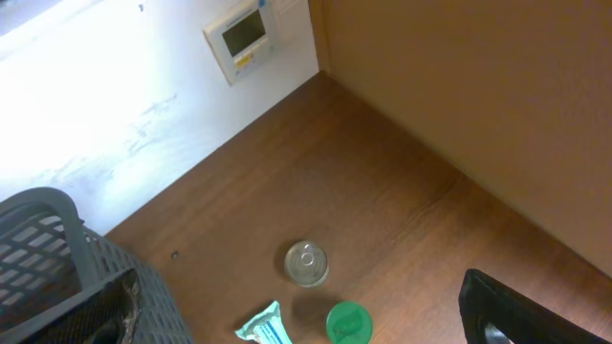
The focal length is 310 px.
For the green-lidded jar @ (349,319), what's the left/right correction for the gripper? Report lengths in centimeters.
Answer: 6.4 centimeters to the right
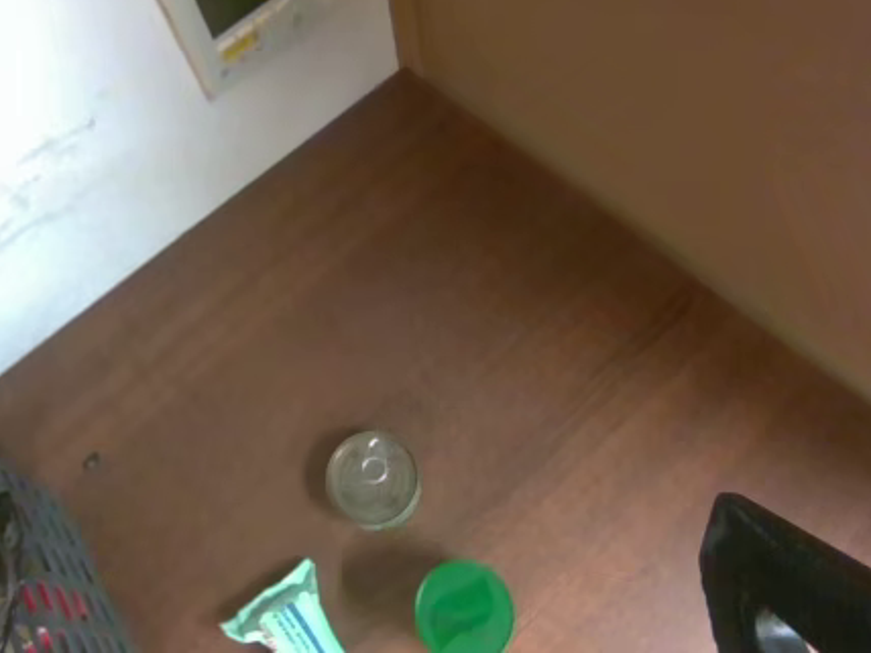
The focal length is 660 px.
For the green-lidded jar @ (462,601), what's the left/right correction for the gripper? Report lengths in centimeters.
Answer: 6.1 centimeters to the right
